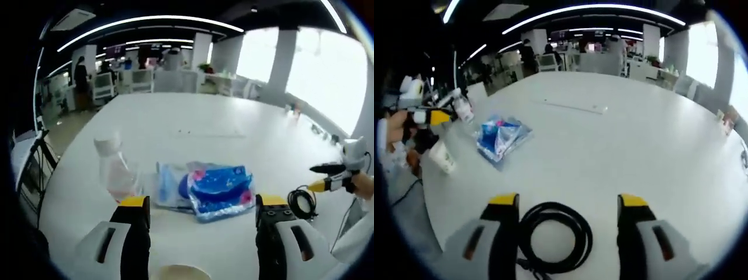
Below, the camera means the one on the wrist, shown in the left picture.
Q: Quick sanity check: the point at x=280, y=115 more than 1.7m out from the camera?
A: no
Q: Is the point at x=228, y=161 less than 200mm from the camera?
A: no
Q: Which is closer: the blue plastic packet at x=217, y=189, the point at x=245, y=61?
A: blue plastic packet at x=217, y=189
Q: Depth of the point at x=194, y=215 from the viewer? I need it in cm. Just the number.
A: 21.7
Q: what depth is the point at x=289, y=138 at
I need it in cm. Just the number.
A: 55.7
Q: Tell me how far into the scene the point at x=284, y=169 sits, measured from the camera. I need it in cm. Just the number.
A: 35.3
